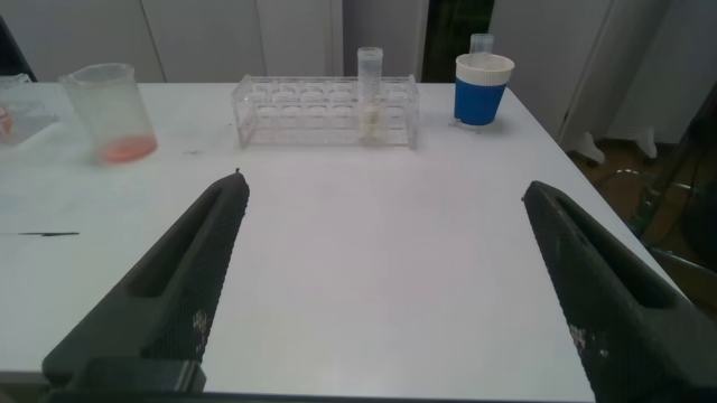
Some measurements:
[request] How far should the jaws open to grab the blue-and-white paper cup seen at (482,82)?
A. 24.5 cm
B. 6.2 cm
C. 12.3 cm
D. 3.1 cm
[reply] B
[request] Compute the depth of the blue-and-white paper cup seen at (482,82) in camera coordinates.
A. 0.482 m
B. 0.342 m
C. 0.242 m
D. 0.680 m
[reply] A
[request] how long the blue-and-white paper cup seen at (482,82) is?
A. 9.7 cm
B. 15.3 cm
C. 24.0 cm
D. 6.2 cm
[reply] A
